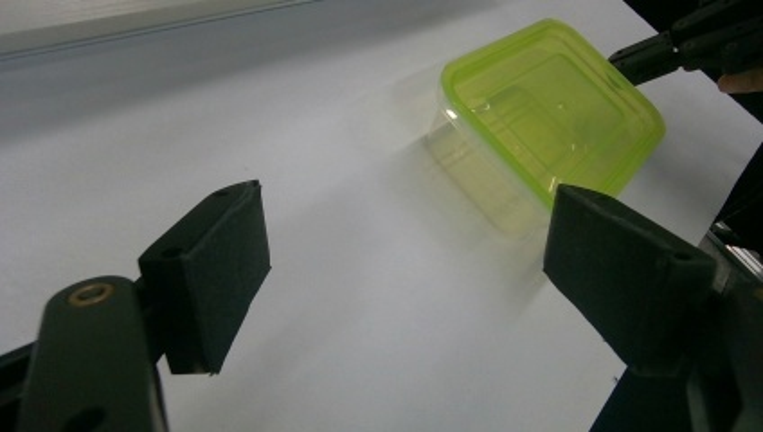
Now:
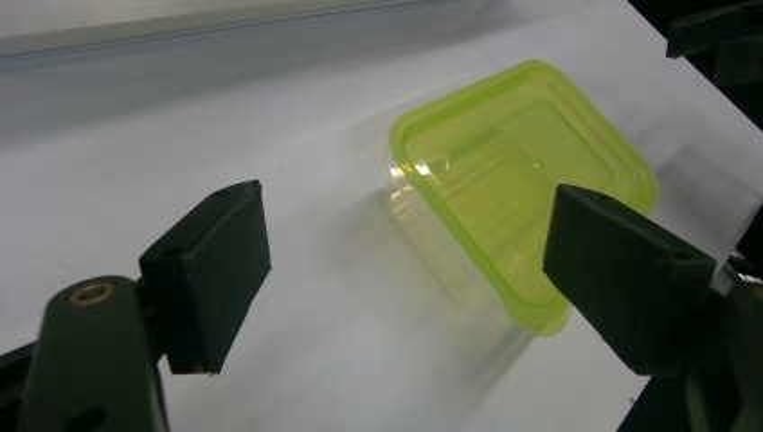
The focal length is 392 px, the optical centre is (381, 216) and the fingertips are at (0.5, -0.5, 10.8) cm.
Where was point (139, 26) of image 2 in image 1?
[87, 27]
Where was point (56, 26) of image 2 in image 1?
out of view
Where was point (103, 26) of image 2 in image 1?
[46, 29]
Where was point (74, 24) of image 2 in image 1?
[13, 28]
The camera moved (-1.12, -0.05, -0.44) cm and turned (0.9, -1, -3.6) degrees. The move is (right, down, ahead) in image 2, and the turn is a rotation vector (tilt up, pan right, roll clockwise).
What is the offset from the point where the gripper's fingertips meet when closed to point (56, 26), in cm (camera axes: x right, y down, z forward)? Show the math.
In image 1: out of view, so can't triangulate
Depth ≈ 17.6 cm
Right of the camera = (x − centre x) × depth ÷ focal length = (56 − 381) × 17.6 ÷ 392 = -14.6 cm
Down from the camera = (y − centre y) × depth ÷ focal length = (26 − 216) × 17.6 ÷ 392 = -8.5 cm
From the fingertips = (right, down, depth) − fingertips = (-14.6, -8.5, 17.6) − (0.5, -0.5, 10.8) = (-15.1, -8.0, 6.8) cm
Is that point where the fingertips would close? no
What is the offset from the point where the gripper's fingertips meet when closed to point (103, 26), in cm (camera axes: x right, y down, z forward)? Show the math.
In image 1: (46, 29)
Lens distortion: small
Corrected for the turn = (46, 29) rotated by (-0.9, 1, 3.6) degrees = (72, 19)
Parallax in x = 72 − 103 = -31 px
Pixels from centre = 72 − 381 = -309 px
Depth = (focal length × move right − pixels from centre × move ahead) ÷ parallax = (392 × (-1.12) − (-309) × (-0.44)) ÷ (-31) = (-439.04 − 135.96) ÷ (-31) = -575 ÷ (-31) = 18.5 cm
Right of the camera ≈ -13.3 cm
Down from the camera ≈ -9.1 cm
From the fingertips = (right, down, depth) − fingertips = (-13.3, -9.1, 18.5) − (0.5, -0.5, 10.8) = (-13.8, -8.6, 7.7) cm
Is that point where the fingertips would close? no
